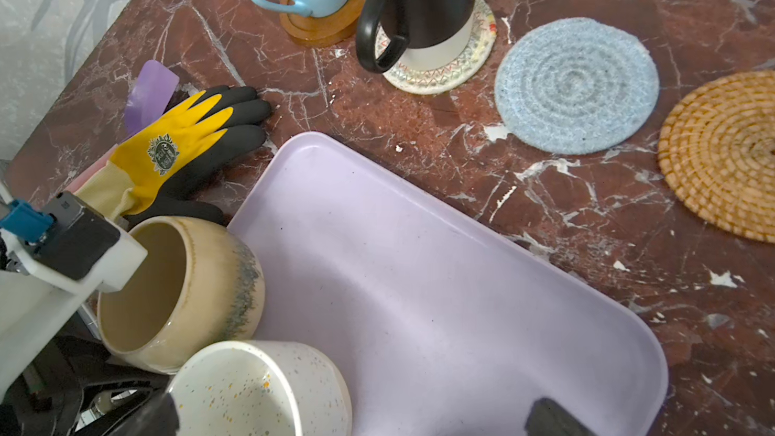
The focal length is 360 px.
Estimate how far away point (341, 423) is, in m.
0.211
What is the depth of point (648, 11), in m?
0.268
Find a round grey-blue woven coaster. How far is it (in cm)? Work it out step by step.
Pixel: (578, 85)
Edges: (553, 152), (600, 23)
Size in pixels = √((600 - 553)² + (152 - 23)²) = 137 px
True size ≈ 10.6 cm
Distance from the camera = focal length · true size / size in pixels = 360 · 10.6 / 137 = 27.9 cm
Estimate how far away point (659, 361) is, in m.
0.195
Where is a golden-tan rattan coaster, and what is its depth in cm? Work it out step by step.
Pixel: (760, 150)
Edges: (760, 72), (760, 240)
Size in pixels = 240 - 72 = 168 px
True size ≈ 10.5 cm
Distance from the camera = focal length · true size / size in pixels = 360 · 10.5 / 168 = 22.5 cm
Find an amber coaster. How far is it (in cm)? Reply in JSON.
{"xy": [313, 32], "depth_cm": 36.2}
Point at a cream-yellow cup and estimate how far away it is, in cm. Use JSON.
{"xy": [190, 298], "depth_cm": 21.3}
